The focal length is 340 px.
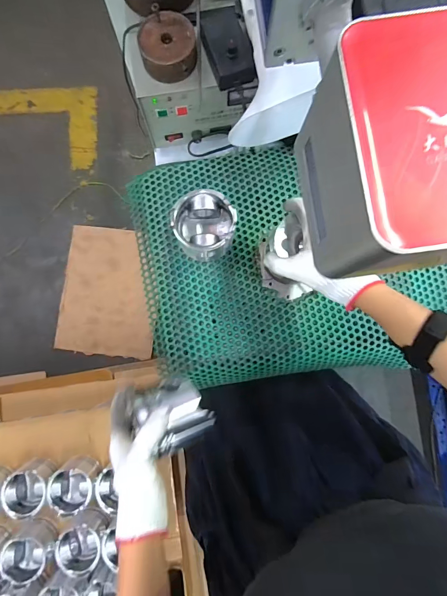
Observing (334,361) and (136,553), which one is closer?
(136,553)

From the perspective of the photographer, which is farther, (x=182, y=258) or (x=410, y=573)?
(x=182, y=258)

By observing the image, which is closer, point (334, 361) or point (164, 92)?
point (164, 92)

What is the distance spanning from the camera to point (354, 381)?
4.496ft

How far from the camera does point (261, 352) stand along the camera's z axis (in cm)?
54.8

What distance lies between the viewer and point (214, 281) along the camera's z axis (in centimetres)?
55.6

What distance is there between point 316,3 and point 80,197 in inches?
49.93

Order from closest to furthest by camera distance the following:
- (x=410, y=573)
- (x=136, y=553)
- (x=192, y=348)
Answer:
(x=410, y=573) → (x=136, y=553) → (x=192, y=348)

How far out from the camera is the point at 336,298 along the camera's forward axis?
416 mm

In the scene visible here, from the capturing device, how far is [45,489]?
2.305ft

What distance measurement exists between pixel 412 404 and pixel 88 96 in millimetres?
1750

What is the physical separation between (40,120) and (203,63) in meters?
1.240

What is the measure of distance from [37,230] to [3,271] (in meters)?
0.211

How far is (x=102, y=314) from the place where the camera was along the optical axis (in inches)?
52.44

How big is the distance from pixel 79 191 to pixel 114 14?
888mm

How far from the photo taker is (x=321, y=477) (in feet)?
1.355

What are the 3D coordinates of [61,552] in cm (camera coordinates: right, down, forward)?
(-32.9, 51.6, 69.7)

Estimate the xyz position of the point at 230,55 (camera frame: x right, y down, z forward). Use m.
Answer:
(0.008, -0.306, 0.421)

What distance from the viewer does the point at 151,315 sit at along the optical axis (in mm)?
558

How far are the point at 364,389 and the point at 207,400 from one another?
2.720 feet

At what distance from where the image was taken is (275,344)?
1.795ft

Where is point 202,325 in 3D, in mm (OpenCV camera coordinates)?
(-35, 44, 549)

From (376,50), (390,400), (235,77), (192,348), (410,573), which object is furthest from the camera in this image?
(390,400)
